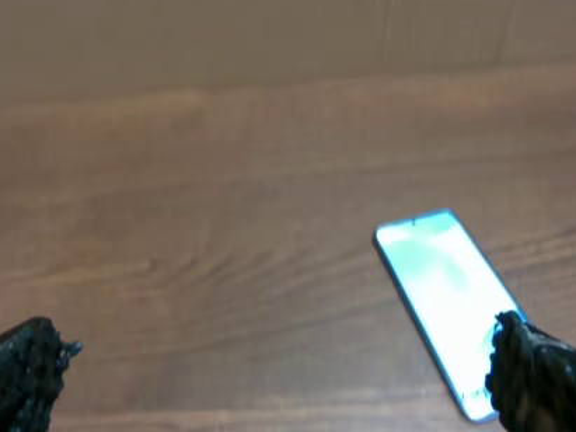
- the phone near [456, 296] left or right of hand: right
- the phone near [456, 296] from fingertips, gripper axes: right 0.130 m / down 0.155 m / forward 0.196 m
